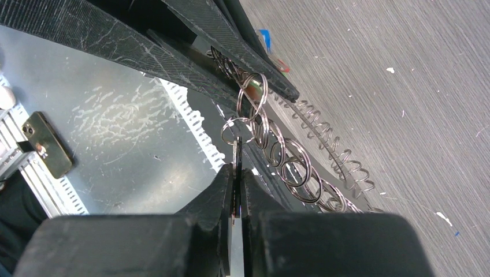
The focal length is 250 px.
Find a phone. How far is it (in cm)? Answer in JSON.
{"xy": [38, 130], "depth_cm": 55.0}
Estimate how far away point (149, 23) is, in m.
0.11
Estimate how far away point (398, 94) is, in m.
0.35
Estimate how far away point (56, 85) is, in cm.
52.7
